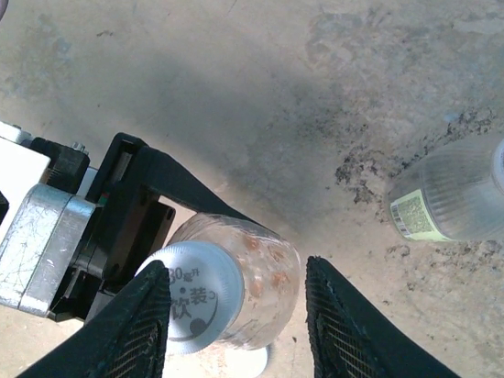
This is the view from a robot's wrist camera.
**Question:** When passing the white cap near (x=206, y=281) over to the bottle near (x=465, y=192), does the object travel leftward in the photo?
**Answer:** no

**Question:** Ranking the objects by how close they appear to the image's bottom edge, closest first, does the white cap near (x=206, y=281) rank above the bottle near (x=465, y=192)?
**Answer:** yes

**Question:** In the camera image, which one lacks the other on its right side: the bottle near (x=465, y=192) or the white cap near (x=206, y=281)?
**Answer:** the bottle

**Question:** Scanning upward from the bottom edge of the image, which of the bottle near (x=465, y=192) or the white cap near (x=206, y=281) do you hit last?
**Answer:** the bottle

